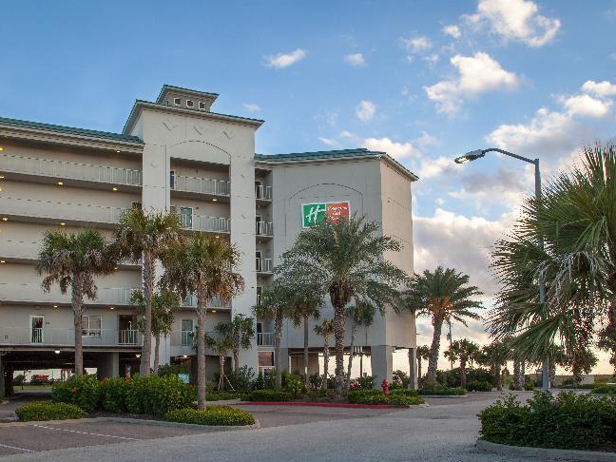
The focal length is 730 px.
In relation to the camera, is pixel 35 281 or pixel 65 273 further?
pixel 35 281

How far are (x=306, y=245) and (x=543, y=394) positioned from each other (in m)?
24.9

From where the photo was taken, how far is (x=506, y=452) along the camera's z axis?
14.9 m

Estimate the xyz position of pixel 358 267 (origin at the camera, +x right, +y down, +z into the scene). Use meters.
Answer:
(2.76, 1.99, 40.08)

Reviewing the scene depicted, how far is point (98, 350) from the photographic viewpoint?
48084 mm

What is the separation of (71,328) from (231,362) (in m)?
11.3

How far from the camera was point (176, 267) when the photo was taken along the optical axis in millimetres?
27367

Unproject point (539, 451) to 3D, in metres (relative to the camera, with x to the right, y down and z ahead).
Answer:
(4.49, 4.28, 14.41)

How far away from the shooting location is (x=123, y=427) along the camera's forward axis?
23103 millimetres

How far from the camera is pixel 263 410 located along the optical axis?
34.0 meters

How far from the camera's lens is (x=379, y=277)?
46267 mm

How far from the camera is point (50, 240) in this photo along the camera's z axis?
35.0m

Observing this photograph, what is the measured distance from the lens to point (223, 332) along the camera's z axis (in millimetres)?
49623

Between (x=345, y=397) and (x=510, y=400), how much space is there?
23629 mm

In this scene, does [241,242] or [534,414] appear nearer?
[534,414]

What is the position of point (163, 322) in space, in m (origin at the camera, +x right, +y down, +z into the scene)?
(-8.62, 5.46, 43.37)

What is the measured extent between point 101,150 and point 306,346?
19.3 m

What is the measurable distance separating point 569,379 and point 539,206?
214ft

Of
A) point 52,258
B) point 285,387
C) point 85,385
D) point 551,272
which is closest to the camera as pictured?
point 551,272

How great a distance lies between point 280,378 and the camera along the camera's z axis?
147 ft

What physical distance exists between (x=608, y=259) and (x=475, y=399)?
109 feet

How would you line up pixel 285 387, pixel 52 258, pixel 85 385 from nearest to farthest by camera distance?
pixel 85 385 → pixel 52 258 → pixel 285 387

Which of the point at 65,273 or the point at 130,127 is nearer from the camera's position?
the point at 65,273
